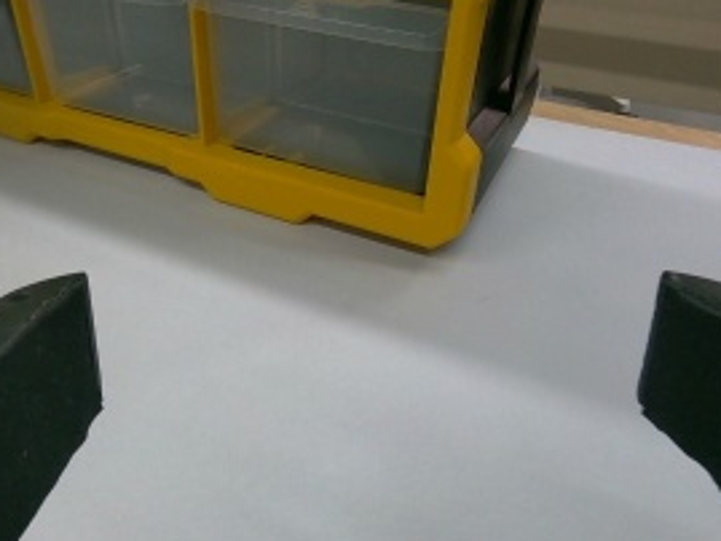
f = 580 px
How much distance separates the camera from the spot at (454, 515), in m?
The depth is 0.162 metres.

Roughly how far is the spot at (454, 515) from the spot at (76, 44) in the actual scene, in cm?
~29.3 centimetres

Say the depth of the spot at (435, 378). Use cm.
20.2 centimetres.

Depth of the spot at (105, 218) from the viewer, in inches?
10.8 inches, roughly.

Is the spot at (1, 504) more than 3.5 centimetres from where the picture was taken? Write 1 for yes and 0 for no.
1

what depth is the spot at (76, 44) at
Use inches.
Its depth is about 11.8 inches.

